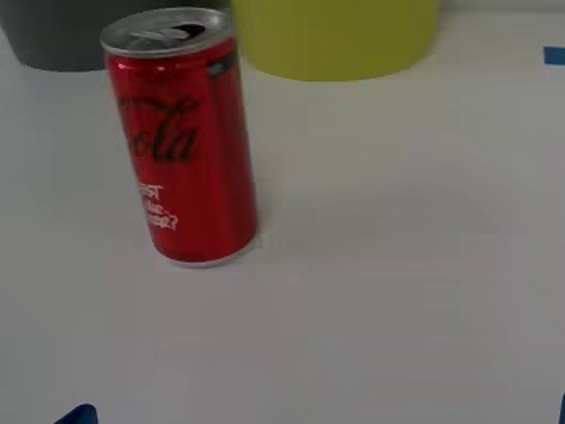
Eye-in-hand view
measured depth of the can at x=181, y=140 (inches) ... 10
the can at x=181, y=140 length estimate (inches) ... 4
the can at x=181, y=140 est. width (inches) ... 2
